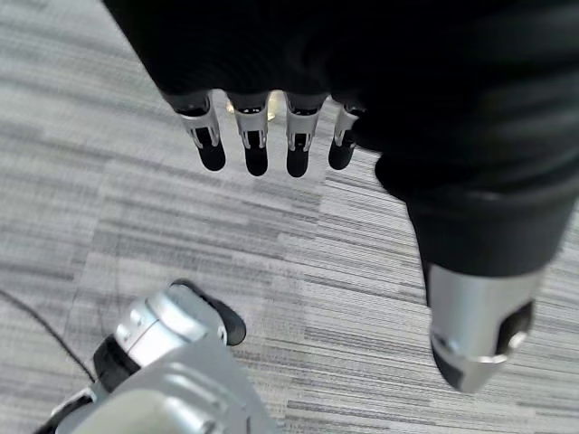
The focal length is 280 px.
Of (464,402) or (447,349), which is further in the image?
(464,402)

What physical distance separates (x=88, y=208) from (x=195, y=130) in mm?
546

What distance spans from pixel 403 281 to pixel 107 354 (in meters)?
0.574

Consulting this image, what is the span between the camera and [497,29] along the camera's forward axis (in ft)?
0.131

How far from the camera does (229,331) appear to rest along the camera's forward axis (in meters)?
0.544

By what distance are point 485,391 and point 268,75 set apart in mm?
849

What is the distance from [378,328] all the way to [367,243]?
19.1cm

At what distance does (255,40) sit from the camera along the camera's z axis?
0.061 m

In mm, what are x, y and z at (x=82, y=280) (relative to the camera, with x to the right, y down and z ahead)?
(-409, 92, 545)

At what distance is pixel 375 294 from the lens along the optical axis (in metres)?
0.640

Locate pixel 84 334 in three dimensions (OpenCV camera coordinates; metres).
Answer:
(-0.400, 0.193, 0.537)

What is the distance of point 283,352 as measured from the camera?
59.4cm

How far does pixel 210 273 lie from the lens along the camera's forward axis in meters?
0.582

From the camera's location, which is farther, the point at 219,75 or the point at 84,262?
the point at 84,262

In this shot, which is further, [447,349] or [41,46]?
[41,46]

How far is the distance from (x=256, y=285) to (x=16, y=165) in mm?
519

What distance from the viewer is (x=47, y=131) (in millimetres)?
558

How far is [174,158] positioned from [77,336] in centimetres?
39.0

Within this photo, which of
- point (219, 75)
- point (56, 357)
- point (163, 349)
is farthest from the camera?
point (56, 357)

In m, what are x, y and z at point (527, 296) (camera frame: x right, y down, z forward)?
(0.054, 0.015, 0.066)

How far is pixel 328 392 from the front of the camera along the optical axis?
603mm

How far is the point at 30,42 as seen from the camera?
0.567m

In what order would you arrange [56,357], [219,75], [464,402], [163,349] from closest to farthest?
1. [219,75]
2. [163,349]
3. [56,357]
4. [464,402]
